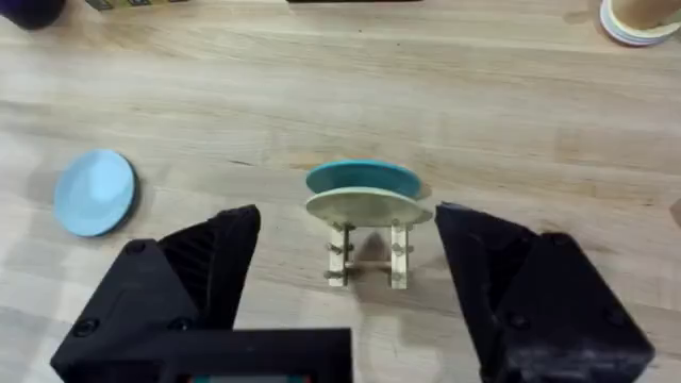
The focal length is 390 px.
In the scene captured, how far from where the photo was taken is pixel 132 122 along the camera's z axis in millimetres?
528

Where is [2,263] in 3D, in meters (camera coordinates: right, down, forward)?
(-0.453, 0.103, 0.514)

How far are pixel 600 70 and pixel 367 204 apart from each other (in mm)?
316

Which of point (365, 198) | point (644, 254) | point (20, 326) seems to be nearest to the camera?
point (365, 198)

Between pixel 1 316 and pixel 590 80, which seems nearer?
pixel 590 80

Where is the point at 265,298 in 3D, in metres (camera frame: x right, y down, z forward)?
(-0.091, 0.129, 0.445)

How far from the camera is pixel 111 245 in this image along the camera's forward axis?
49.3 cm

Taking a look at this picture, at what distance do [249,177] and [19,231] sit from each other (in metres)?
0.328

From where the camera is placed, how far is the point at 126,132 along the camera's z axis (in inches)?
20.71

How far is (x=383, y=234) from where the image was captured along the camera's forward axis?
43.9 cm

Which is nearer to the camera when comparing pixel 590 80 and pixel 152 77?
pixel 590 80

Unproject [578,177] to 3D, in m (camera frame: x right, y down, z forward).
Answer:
(0.250, -0.009, 0.417)

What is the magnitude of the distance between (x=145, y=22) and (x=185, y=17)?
2.50 inches

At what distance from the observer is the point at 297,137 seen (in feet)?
1.582

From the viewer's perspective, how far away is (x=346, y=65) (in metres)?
0.493

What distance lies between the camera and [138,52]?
1.810 feet

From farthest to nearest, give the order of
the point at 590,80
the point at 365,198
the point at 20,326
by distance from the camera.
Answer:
1. the point at 20,326
2. the point at 590,80
3. the point at 365,198

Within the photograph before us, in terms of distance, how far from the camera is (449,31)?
480 millimetres

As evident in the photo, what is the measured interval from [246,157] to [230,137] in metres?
0.037

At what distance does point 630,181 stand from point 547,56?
165 millimetres

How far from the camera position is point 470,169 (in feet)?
1.438

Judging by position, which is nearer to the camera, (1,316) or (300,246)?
(300,246)

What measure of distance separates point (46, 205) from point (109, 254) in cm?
12.4
